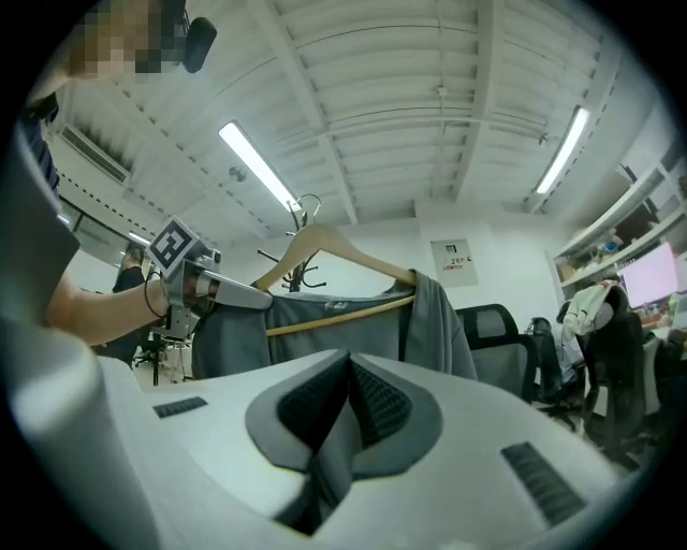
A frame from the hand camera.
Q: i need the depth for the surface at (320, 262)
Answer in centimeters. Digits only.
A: 231.2
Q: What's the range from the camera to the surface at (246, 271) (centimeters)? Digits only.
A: 267.9
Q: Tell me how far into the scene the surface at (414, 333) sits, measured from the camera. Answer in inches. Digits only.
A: 9.0
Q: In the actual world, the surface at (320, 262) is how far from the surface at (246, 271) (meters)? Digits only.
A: 1.498
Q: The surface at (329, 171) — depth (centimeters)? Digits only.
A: 172.3
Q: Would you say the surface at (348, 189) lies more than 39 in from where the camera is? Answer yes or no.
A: yes
